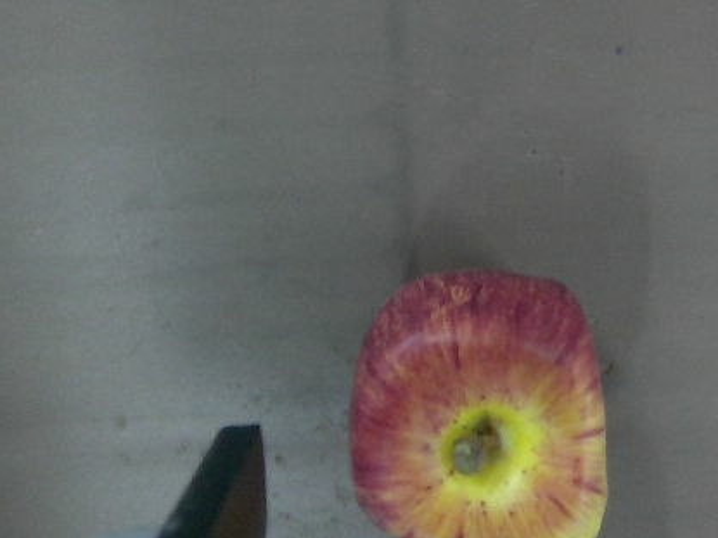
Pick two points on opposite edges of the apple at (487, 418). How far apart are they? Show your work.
Actual size ≈ 5.4 cm
Opposite edges: (352, 418), (604, 418)
Apparent size = 604 - 352 = 252 px
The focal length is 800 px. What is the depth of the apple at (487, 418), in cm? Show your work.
Depth = focal length * actual size / apparent size = 800 * 5.4 / 252 = 17.1 cm
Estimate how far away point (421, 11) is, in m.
0.23
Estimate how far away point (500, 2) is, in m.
0.23
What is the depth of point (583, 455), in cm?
16.8
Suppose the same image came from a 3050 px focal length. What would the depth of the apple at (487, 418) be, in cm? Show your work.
Depth = focal length * actual size / apparent size = 3050 * 5.4 / 252 = 65.4 cm
